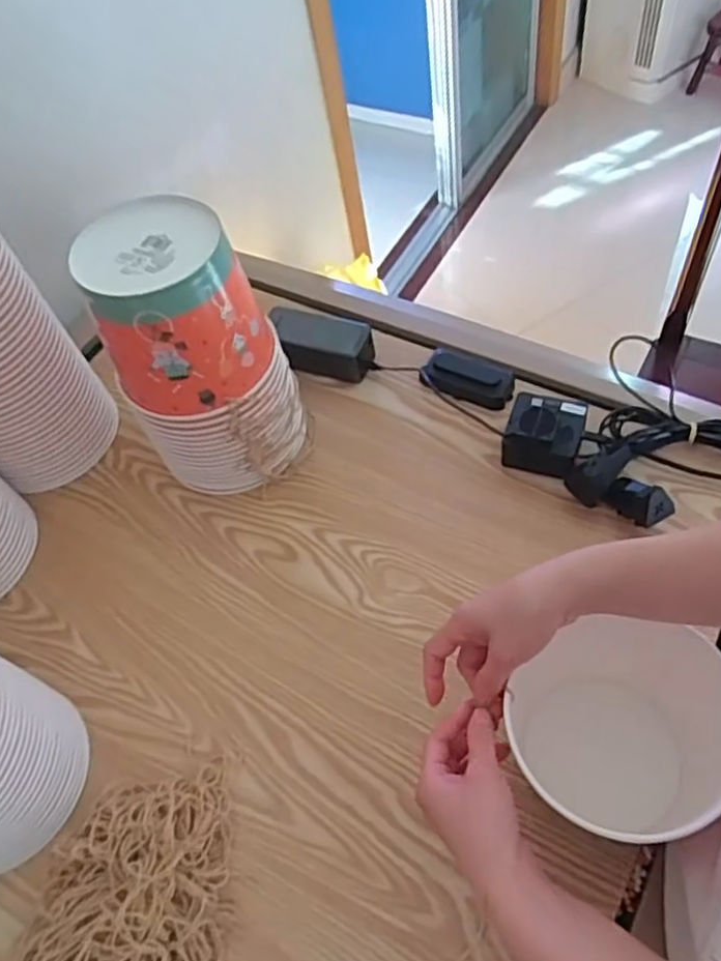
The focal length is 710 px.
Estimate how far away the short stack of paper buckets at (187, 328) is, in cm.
70.8
